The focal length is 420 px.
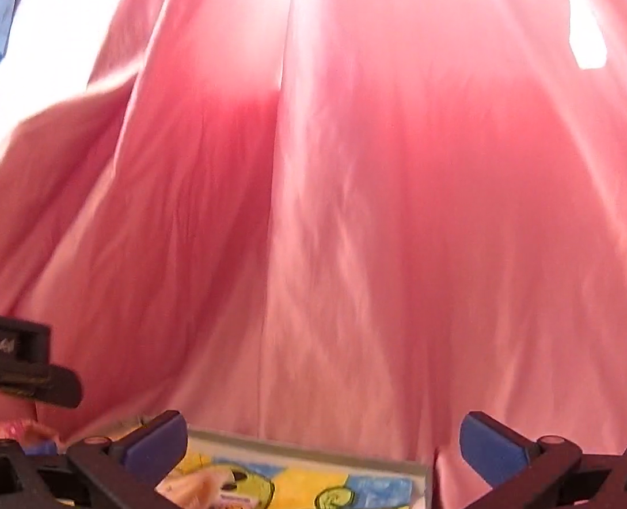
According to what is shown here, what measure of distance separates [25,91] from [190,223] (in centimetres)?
87.1

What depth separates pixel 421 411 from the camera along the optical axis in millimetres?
387

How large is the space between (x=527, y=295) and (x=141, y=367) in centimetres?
48.1

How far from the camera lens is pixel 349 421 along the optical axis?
1.293 feet

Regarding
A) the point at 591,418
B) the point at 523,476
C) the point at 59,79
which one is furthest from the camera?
the point at 59,79

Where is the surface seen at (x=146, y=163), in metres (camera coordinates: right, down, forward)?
(-0.192, -0.109, 0.460)

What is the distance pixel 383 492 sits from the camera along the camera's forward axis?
0.355 m

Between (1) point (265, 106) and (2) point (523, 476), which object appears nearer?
(2) point (523, 476)

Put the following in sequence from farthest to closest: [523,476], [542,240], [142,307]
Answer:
1. [142,307]
2. [542,240]
3. [523,476]

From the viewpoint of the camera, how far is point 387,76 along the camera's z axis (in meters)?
0.446

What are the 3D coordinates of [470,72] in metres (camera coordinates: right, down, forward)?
(0.198, -0.241, 0.493)

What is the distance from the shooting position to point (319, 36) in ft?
1.441

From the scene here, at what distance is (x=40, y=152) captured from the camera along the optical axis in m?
0.423

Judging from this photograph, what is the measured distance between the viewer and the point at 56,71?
901 mm

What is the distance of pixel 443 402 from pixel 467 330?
0.079m

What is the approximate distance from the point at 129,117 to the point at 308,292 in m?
0.279

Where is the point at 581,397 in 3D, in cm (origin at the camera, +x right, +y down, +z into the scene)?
(27.2, 13.6, 35.1)

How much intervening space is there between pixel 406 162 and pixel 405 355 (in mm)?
200

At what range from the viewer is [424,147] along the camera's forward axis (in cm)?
46.0

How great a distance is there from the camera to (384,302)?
393 mm

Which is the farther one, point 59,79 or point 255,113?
point 59,79

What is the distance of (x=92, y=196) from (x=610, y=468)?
1.591 feet

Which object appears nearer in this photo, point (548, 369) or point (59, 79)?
point (548, 369)
